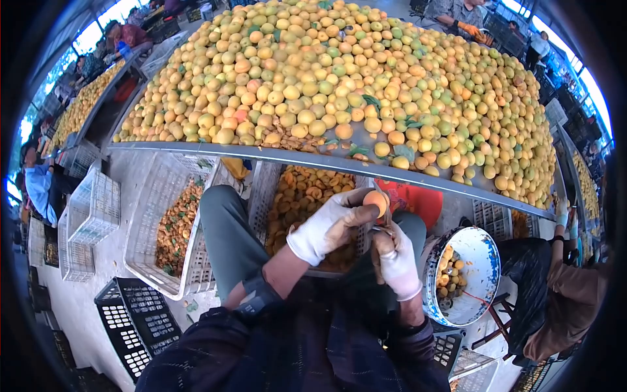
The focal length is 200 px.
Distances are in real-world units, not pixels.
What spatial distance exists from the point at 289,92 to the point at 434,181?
1.374 ft

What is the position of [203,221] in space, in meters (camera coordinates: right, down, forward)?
(-0.244, 0.051, 0.400)

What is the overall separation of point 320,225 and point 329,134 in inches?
11.55

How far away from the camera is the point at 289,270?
0.929 ft

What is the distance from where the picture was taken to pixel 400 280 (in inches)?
10.24

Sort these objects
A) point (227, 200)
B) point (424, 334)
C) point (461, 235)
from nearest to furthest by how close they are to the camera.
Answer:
point (424, 334) → point (227, 200) → point (461, 235)

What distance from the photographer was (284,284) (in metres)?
0.278

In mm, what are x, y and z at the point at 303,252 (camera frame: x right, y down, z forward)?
(-13, 76, 278)

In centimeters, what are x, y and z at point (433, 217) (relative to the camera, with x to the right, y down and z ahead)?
(51.8, 7.7, 74.4)

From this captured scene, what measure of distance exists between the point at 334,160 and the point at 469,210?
919 mm

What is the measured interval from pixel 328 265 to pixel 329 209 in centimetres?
41.9

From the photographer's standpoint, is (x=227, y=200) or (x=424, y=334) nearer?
(x=424, y=334)

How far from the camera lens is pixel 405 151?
42.7cm

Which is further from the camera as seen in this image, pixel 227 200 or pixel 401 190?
pixel 401 190

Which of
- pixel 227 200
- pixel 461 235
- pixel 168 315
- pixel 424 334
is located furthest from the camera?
pixel 168 315

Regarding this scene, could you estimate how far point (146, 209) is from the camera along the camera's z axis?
644 millimetres

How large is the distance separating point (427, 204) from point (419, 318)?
25.06 inches

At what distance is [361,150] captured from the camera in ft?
1.548

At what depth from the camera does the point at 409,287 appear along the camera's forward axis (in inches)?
10.16

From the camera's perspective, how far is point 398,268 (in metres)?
0.259

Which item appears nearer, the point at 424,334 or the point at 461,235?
the point at 424,334

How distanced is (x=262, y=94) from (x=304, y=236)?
0.401 m

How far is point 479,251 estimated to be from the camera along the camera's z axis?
50.9cm
